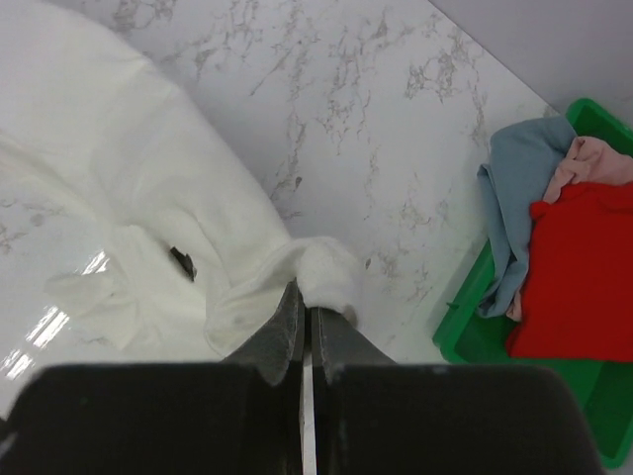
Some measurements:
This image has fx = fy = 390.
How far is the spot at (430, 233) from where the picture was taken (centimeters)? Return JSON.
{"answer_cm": 48.3}
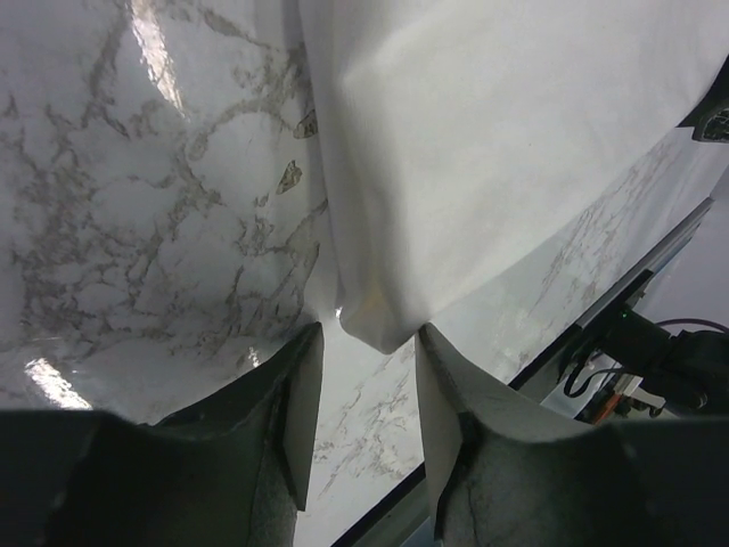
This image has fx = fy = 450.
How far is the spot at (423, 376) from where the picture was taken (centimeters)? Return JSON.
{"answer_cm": 12.9}
